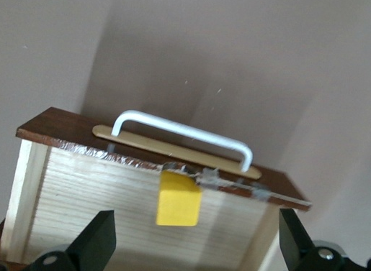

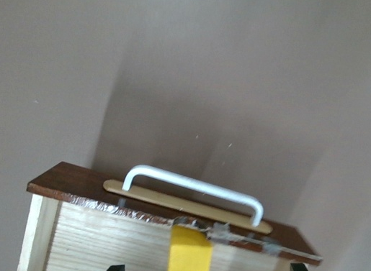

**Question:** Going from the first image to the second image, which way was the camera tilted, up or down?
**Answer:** Up.

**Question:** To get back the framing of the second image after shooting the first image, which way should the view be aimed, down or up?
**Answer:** Up.

